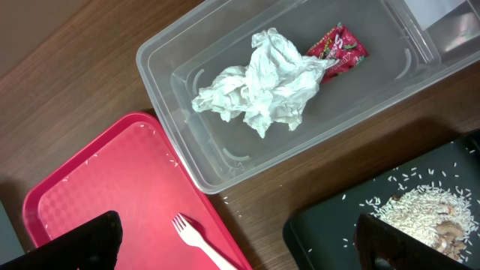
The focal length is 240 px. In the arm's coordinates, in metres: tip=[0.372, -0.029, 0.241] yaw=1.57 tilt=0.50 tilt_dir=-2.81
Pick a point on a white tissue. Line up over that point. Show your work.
White tissue: pixel (267, 88)
Where the gripper would land: (269, 167)
Offset right in the picture ≈ -0.001 m
Offset up in the picture ≈ 0.101 m
Picture right, in the arm's axes = (cos(yaw), sin(yaw)) = (cos(1.57), sin(1.57)) = (0.001, 1.000)
Picture up, in the arm's axes = (-sin(yaw), cos(yaw)) = (-1.000, 0.001)
Move = offset right × picture right + offset up × picture up = -0.001 × (0.001, 1.000) + 0.101 × (-1.000, 0.001) = (-0.101, -0.001) m
Goal = tip + move = (0.372, -0.029) + (-0.101, -0.001) = (0.271, -0.030) m
Length of the move = √((-0.101)² + (-0.001)²) = 0.101 m
Lined up before moving (within 0.02 m)? 0.101 ≥ 0.02, so no
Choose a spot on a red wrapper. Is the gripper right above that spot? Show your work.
Red wrapper: pixel (339, 46)
Where the gripper would land: (269, 167)
Offset right in the picture ≈ 0.088 m
Offset up in the picture ≈ 0.156 m
Picture right, in the arm's axes = (cos(yaw), sin(yaw)) = (cos(1.57), sin(1.57)) = (0.001, 1.000)
Picture up, in the arm's axes = (-sin(yaw), cos(yaw)) = (-1.000, 0.001)
Move = offset right × picture right + offset up × picture up = 0.088 × (0.001, 1.000) + 0.156 × (-1.000, 0.001) = (-0.156, 0.088) m
Goal = tip + move = (0.372, -0.029) + (-0.156, 0.088) = (0.216, 0.059) m
Length of the move = √((-0.156)² + 0.088²) = 0.179 m
Lined up (within 0.02 m)? 0.179 ≥ 0.02, so no
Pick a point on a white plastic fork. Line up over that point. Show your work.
White plastic fork: pixel (189, 233)
Where the gripper would land: (269, 167)
Offset right in the picture ≈ -0.117 m
Offset up in the picture ≈ -0.100 m
Picture right, in the arm's axes = (cos(yaw), sin(yaw)) = (cos(1.57), sin(1.57)) = (0.001, 1.000)
Picture up, in the arm's axes = (-sin(yaw), cos(yaw)) = (-1.000, 0.001)
Move = offset right × picture right + offset up × picture up = -0.117 × (0.001, 1.000) + (-0.100) × (-1.000, 0.001) = (0.100, -0.117) m
Goal = tip + move = (0.372, -0.029) + (0.100, -0.117) = (0.472, -0.146) m
Length of the move = √(0.100² + (-0.117)²) = 0.154 m
Lined up before moving (within 0.02 m)? 0.154 ≥ 0.02, so no
